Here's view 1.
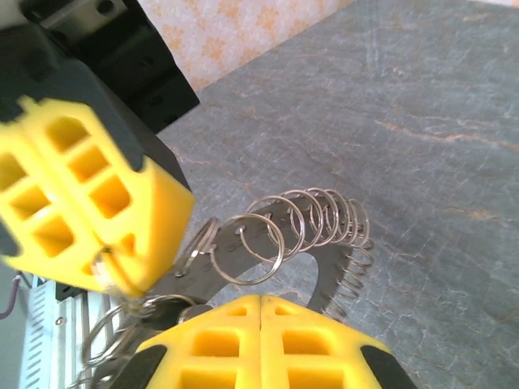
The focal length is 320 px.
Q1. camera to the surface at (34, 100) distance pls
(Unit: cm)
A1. 9.4

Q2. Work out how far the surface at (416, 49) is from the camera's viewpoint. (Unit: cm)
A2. 51.2

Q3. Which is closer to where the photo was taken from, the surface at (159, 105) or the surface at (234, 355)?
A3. surface at (234, 355)

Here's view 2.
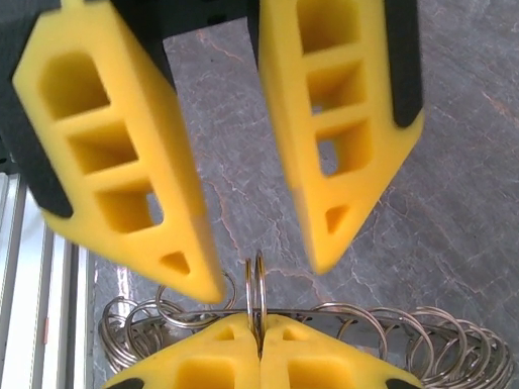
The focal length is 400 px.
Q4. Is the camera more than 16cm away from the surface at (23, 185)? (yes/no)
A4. yes

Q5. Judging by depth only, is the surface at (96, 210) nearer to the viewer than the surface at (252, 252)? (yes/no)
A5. yes

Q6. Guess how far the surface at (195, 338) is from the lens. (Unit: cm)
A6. 7.9

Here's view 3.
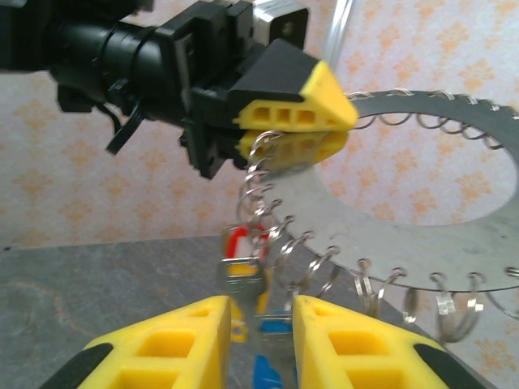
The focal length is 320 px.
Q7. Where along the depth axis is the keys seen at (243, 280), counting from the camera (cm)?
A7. 14.6

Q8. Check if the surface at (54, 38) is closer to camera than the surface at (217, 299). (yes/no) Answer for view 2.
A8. yes

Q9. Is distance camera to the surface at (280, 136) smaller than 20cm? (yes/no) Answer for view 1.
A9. no

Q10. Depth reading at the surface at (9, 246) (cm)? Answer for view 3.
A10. 60.3

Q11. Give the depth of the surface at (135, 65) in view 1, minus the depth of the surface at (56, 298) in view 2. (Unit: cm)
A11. -18.0

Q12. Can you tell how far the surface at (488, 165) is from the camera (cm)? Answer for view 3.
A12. 54.4

